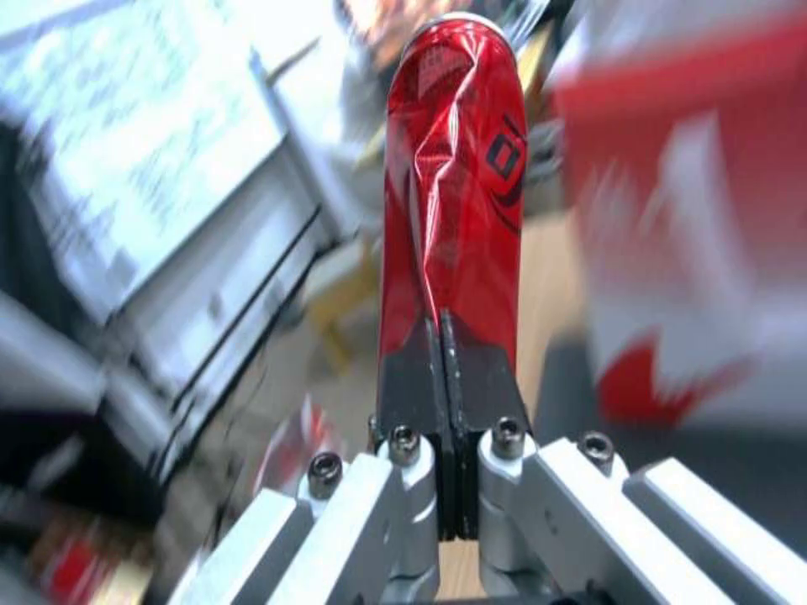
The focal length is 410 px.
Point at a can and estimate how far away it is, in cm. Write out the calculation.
Location: (455, 160)
Endpoints: (384, 187), (522, 193)
Apparent size = √((522 − 384)² + (193 − 187)²) = 138 px
Physical size ≈ 5.8 cm
Depth = focal length × physical size / apparent size = 410 × 5.8 / 138 = 17.2 cm
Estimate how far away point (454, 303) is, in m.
0.155
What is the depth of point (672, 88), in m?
0.262
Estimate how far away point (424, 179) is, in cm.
16.3
